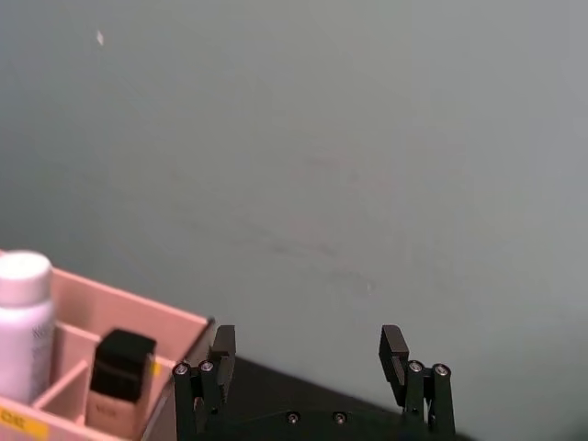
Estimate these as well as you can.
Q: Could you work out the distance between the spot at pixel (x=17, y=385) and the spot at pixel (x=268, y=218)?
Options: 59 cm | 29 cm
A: 29 cm
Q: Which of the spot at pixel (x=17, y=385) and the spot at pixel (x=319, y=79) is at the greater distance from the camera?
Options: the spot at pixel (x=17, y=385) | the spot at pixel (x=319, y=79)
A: the spot at pixel (x=319, y=79)
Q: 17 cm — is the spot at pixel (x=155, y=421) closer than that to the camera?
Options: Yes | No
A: No
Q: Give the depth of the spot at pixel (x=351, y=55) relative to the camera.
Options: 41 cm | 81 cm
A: 41 cm
